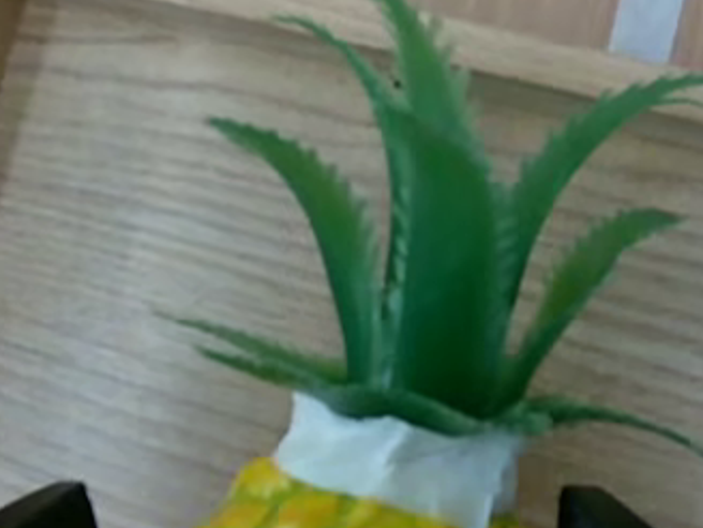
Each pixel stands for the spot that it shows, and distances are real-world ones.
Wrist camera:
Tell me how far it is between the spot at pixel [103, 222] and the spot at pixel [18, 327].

About 27 millimetres apart.

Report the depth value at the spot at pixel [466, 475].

100 millimetres or so.

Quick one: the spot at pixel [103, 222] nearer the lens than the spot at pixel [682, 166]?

no

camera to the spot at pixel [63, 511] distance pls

That's 107 millimetres.

